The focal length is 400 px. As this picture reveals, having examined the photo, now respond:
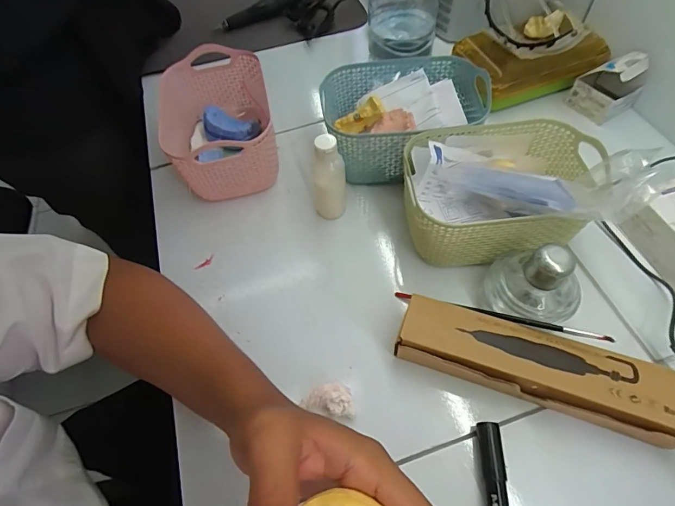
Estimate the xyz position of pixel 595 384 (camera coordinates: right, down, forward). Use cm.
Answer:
(19.1, 9.7, 29.4)

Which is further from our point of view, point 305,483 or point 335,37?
point 335,37

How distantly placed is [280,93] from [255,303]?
425 mm

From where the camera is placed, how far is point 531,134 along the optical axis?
0.398 m

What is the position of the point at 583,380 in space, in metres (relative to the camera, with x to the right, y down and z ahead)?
(0.183, 0.095, 0.296)

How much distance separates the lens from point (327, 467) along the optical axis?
0.657 feet

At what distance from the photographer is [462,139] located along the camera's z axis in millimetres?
395

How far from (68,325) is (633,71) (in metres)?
0.615

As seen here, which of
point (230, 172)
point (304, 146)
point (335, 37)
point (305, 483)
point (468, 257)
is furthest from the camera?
point (335, 37)

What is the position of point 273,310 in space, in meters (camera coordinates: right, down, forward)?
(-0.064, 0.058, 0.400)

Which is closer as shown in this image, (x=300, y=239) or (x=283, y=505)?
(x=283, y=505)

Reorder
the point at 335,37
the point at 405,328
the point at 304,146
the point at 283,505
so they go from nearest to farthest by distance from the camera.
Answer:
the point at 283,505 → the point at 405,328 → the point at 304,146 → the point at 335,37

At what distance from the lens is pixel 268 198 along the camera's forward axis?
0.473 metres

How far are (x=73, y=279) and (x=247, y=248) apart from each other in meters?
0.166

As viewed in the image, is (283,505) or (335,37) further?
(335,37)

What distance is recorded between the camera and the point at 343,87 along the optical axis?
18.58 inches

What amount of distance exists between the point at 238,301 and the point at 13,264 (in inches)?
7.17

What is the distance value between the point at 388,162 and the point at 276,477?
0.327 meters

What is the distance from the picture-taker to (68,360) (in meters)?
0.330

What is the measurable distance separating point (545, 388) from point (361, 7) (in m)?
0.622

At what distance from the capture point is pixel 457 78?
1.505 ft

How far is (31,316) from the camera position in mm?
298

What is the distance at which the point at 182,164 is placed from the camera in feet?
1.333
